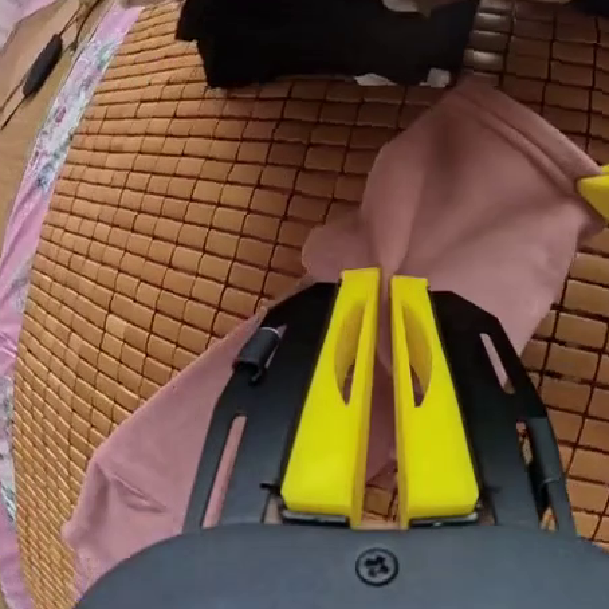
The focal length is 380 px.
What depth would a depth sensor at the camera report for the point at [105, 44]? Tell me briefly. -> The z-distance from the camera to the point at [105, 44] is 64.4 cm.
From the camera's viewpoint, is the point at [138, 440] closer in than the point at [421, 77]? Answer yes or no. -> No.
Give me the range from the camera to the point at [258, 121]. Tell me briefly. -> The distance from the camera to the point at [258, 121] is 41.1 cm.
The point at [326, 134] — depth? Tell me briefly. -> From where the picture was taken, the point at [326, 134] is about 36.5 cm away.
